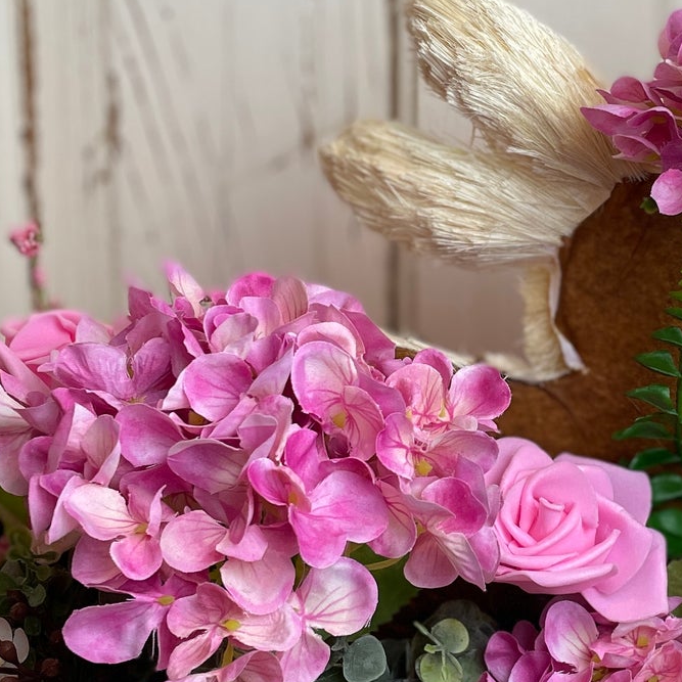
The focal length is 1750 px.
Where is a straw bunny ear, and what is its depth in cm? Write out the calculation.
Location: (454, 196)
Edge pixels: (322, 161), (574, 226)
Span in the image = √((574 - 322)² + (226 - 161)²) = 260 px
Actual span ≈ 8.5 cm
Distance from the camera = focal length × actual span / span in the image = 1750 × 8.5 / 260 = 57.2 cm
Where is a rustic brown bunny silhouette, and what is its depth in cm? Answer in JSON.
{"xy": [590, 238], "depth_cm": 57.3}
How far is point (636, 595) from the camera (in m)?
0.522
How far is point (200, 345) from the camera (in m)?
0.500
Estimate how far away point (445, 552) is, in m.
0.496
